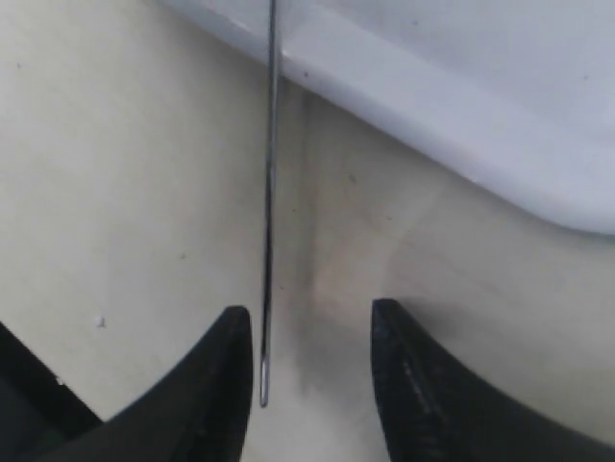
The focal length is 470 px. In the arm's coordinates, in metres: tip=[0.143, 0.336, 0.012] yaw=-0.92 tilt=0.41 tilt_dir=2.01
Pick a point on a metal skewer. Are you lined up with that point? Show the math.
Metal skewer: pixel (274, 34)
Spot straight below the gripper: (332, 317)
Offset right in the picture ≈ -0.017 m
Offset up in the picture ≈ 0.076 m
Picture right, in the arm's axes = (cos(yaw), sin(yaw)) = (cos(-0.92), sin(-0.92)) = (0.606, -0.796)
Picture up, in the arm's axes = (-sin(yaw), cos(yaw)) = (0.796, 0.606)
Move = offset right × picture right + offset up × picture up = -0.017 × (0.606, -0.796) + 0.076 × (0.796, 0.606) = (0.050, 0.060) m
Goal = tip + move = (0.143, 0.336) + (0.050, 0.060) = (0.193, 0.396) m
Length of the move = √(0.050² + 0.060²) = 0.078 m
Lined up (within 0.02 m)? 0.078 ≥ 0.02, so no
